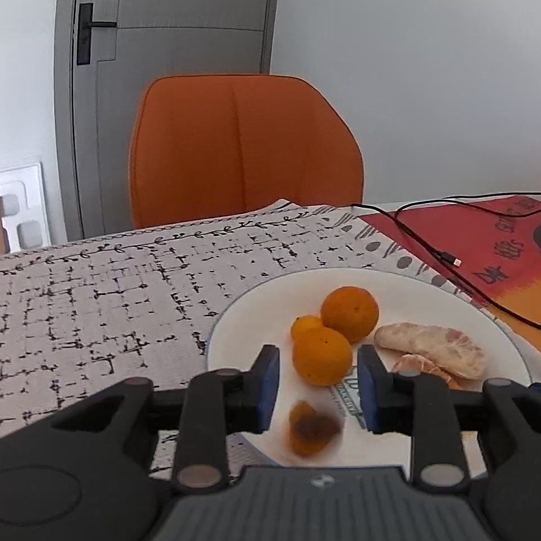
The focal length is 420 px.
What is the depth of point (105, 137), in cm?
138.2
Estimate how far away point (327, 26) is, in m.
1.27
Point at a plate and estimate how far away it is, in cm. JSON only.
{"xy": [262, 315], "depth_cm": 28.9}
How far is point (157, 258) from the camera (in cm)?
38.7
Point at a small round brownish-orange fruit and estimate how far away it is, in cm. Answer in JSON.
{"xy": [348, 310], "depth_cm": 29.2}
